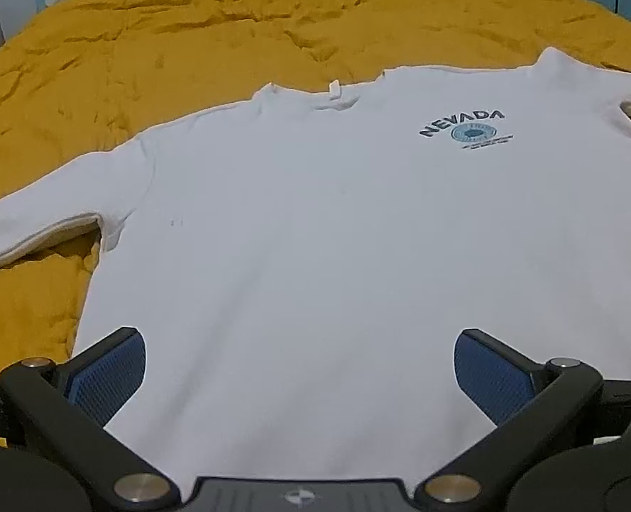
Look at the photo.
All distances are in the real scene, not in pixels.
pixel (572, 377) distance from pixel (173, 113):
63.8 cm.
pixel (475, 344)/pixel (401, 271) farther from lens:
Pixel (401, 271).
depth reading for pixel (223, 5):
128.6 cm.
pixel (223, 5) distance from pixel (123, 191):
101.2 cm.
sensor-to-pixel (184, 446) distance:
22.9 cm.
